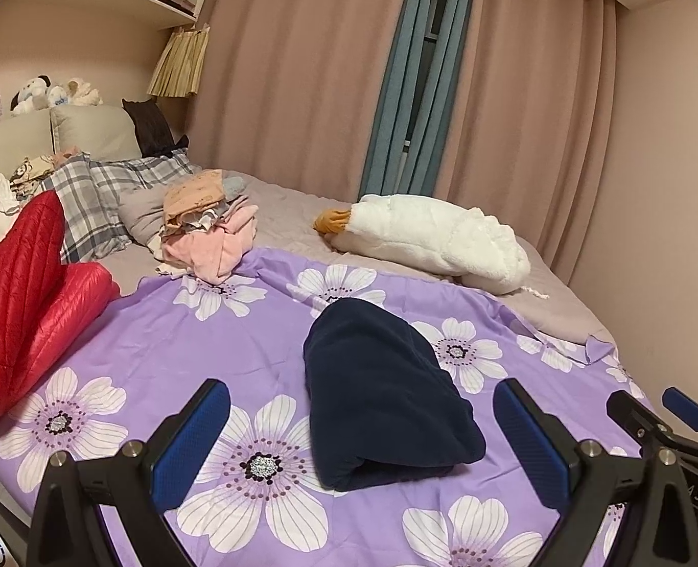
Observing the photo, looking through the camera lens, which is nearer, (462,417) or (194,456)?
(194,456)

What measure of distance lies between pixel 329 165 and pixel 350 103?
32.0 cm

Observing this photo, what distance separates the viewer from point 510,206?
4.536 feet

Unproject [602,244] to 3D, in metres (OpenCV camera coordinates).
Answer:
(1.352, -0.225, 1.274)

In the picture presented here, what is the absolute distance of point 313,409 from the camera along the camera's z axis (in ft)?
1.216

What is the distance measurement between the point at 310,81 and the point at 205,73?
56.3cm

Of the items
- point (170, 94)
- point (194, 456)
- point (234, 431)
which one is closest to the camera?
point (194, 456)

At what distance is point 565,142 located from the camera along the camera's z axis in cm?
119.2

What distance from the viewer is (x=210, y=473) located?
28.9 centimetres

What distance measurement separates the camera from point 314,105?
1318mm

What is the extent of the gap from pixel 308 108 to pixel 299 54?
11.90 inches

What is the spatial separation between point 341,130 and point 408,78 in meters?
0.406

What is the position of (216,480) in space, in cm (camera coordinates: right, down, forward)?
(-15.4, 22.2, 28.2)

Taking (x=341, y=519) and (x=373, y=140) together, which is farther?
(x=373, y=140)

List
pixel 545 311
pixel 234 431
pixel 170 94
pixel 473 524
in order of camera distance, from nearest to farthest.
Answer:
pixel 473 524 → pixel 234 431 → pixel 545 311 → pixel 170 94

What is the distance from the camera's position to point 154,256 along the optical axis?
2.487 ft

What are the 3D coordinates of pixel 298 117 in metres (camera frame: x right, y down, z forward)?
(-0.251, -0.798, 1.347)

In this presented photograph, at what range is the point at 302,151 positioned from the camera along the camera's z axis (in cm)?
141.3

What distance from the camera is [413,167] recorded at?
4.489ft

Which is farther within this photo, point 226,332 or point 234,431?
point 226,332

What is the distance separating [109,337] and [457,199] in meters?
1.443

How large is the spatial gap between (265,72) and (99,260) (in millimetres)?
1166

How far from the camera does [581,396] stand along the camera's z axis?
511 millimetres
